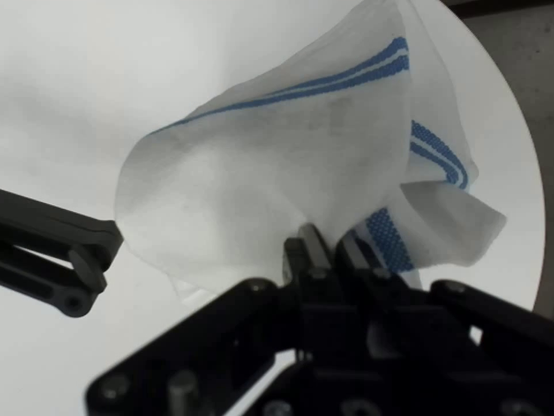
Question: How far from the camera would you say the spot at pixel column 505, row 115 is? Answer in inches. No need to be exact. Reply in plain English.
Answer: The spot at pixel column 505, row 115 is at a depth of 20 in.

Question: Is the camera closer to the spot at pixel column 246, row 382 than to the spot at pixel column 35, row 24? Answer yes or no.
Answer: Yes

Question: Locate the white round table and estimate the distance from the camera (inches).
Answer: column 198, row 51, 19 in

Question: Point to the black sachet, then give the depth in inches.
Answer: I don't see any black sachet in this image.

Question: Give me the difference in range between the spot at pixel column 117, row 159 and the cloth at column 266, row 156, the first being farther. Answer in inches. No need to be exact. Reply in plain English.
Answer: Behind the cloth at column 266, row 156, at a greater camera distance, sits the spot at pixel column 117, row 159, by 13 in.

